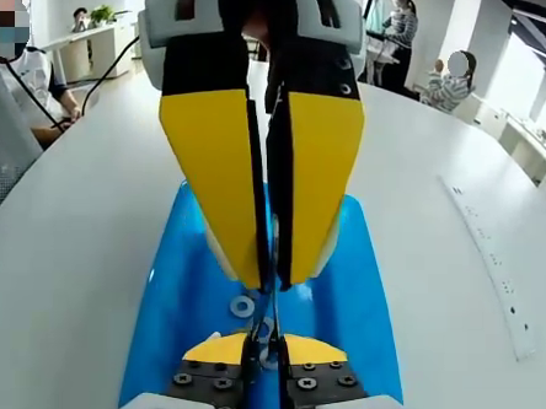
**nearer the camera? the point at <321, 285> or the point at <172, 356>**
the point at <172, 356>

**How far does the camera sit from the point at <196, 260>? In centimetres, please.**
roughly 18 centimetres

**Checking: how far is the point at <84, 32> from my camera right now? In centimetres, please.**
roughly 204 centimetres

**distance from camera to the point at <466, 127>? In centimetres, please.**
roughly 67 centimetres

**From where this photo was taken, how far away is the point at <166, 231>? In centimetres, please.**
roughly 13 centimetres

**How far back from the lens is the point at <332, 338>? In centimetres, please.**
roughly 15 centimetres

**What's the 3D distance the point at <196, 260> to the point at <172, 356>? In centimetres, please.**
roughly 7 centimetres

